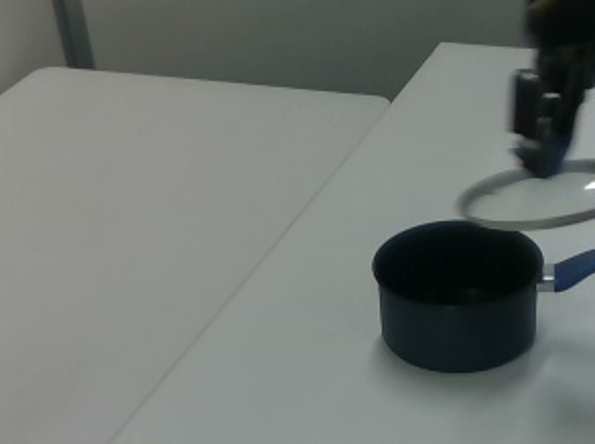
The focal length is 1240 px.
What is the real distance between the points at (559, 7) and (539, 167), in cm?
14.8
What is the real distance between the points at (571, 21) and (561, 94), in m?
0.068
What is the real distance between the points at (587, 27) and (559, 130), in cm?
14.7
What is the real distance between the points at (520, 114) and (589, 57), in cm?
7.9
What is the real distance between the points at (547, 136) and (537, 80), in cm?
6.5
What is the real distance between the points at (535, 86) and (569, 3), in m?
0.069
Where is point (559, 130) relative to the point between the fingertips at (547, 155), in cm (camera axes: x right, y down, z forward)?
1.3, -2.5, 1.5
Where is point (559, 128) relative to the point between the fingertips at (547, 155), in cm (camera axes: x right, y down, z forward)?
1.3, -2.7, 1.4
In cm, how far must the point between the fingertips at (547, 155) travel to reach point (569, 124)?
3.6
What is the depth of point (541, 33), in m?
1.014
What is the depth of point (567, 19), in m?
0.994
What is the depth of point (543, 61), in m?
1.026
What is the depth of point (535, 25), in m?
1.017
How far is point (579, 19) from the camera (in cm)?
99.3
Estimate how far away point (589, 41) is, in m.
1.007
